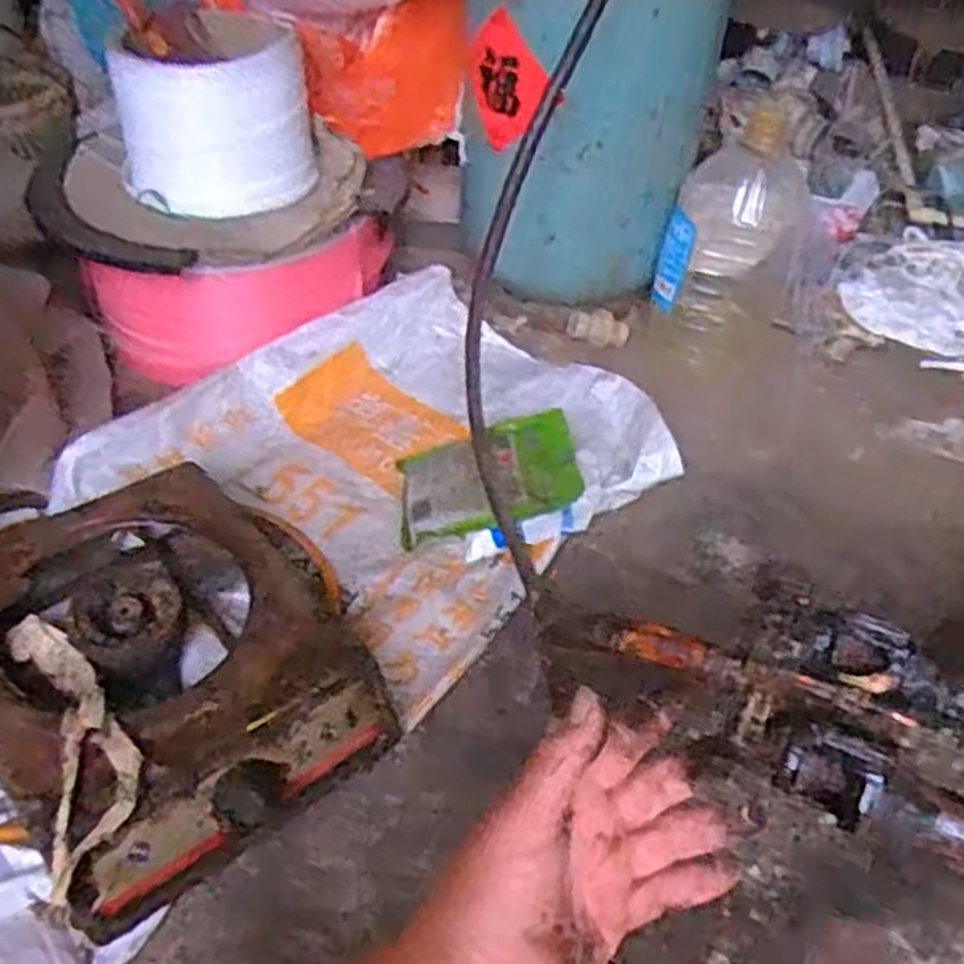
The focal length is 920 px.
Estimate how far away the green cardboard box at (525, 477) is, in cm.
104.5
